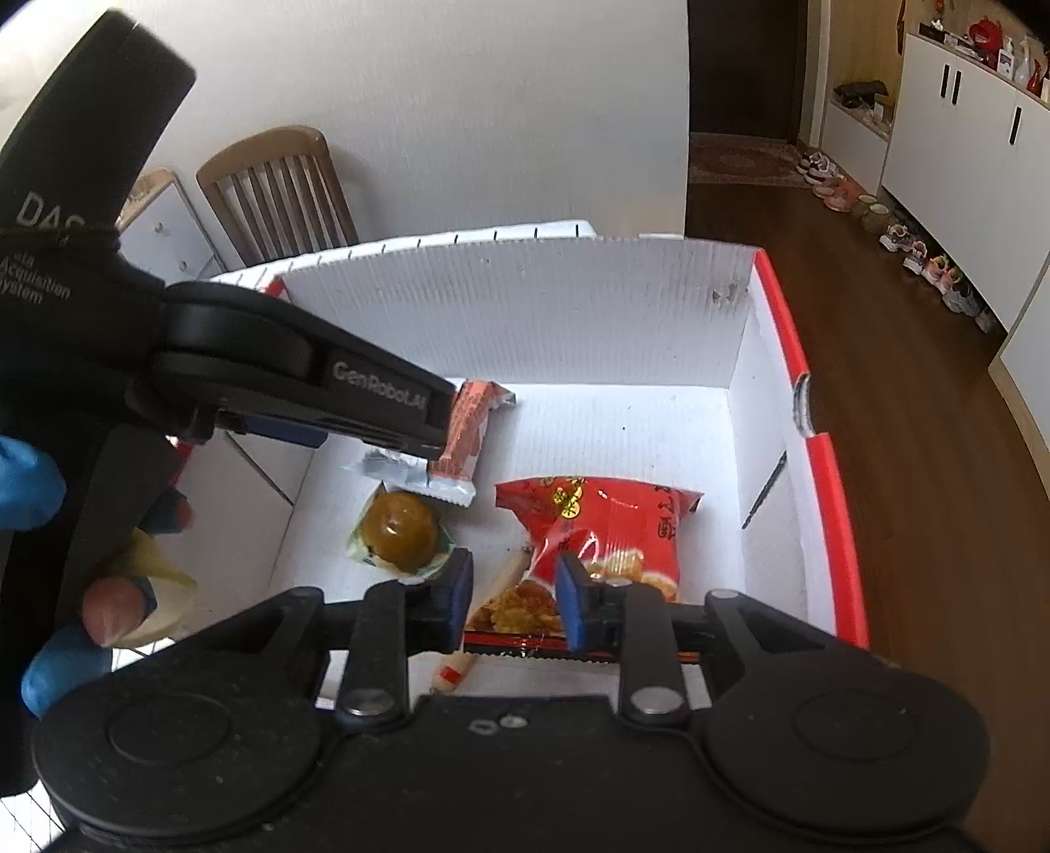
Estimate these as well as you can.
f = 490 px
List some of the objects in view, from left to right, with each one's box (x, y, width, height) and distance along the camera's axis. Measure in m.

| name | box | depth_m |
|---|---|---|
| white drawer cabinet | [121, 173, 101, 111] | 0.909 |
| wooden chair | [196, 125, 163, 141] | 0.988 |
| white cardboard box | [269, 235, 598, 461] | 0.279 |
| orange snack wrapper | [358, 380, 157, 127] | 0.247 |
| red snack bag | [495, 477, 206, 123] | 0.187 |
| shoe | [805, 154, 33, 30] | 1.749 |
| shoe | [812, 176, 31, 24] | 1.709 |
| shoe | [824, 179, 39, 34] | 1.633 |
| shoe | [879, 224, 35, 29] | 1.411 |

